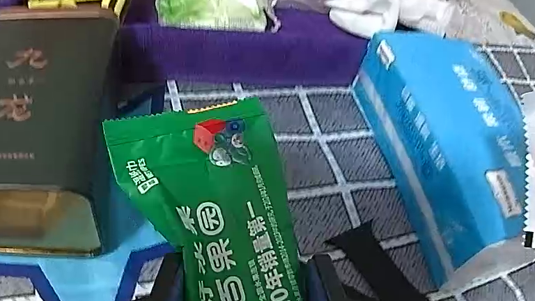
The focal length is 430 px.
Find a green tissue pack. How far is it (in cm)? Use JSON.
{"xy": [212, 8], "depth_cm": 28.1}
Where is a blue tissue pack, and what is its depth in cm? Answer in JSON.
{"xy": [449, 148], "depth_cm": 20.5}
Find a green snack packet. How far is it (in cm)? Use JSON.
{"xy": [212, 175], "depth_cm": 13.0}
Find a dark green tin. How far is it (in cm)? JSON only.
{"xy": [17, 127], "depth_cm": 15.9}
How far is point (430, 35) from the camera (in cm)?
26.3
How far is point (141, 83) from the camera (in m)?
0.267
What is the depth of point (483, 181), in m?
0.191
